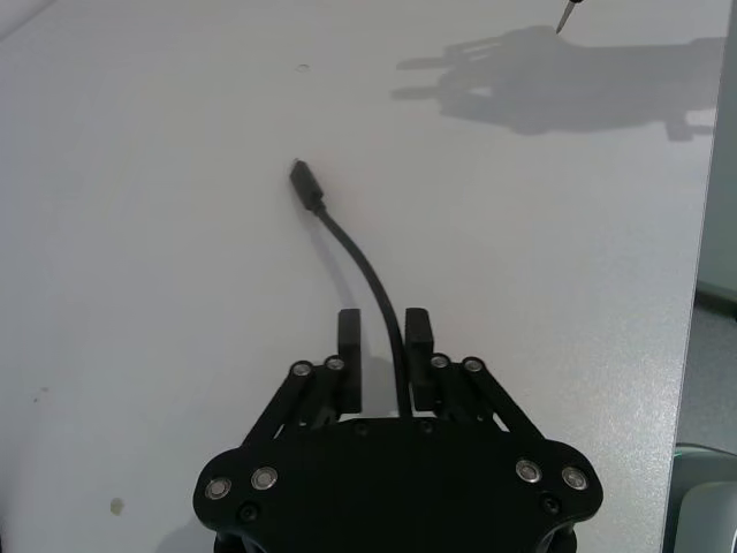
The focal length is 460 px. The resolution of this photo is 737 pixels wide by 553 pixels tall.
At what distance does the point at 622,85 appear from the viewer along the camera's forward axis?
0.262 m

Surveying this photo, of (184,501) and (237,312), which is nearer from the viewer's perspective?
(184,501)

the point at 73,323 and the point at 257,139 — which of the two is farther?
the point at 257,139

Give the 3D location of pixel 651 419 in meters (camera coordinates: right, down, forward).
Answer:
(0.100, 0.050, 0.157)

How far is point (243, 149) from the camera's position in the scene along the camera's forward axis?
25.0 centimetres

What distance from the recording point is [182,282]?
0.662 feet

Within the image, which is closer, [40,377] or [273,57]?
[40,377]

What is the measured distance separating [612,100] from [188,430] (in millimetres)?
273

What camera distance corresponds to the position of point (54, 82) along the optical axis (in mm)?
302

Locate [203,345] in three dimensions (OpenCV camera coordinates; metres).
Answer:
(-0.067, 0.027, 0.183)

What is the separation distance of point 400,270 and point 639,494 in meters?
0.117

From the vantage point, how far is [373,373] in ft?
0.565

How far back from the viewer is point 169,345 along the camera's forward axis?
0.185 m

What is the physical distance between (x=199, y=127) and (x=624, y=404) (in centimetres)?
25.4

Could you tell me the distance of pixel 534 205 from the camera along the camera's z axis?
0.707 feet

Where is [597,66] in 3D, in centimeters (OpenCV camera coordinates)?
(14.0, -13.0, 27.4)

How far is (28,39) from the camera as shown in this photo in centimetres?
33.6

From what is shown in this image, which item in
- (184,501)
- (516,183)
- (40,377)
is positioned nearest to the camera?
(184,501)

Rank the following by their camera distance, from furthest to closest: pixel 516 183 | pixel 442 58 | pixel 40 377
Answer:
pixel 442 58 > pixel 516 183 > pixel 40 377

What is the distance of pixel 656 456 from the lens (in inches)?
5.93

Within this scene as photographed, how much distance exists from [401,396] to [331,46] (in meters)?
0.254

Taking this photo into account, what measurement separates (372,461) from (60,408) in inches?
5.43

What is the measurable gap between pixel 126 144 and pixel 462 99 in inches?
7.78
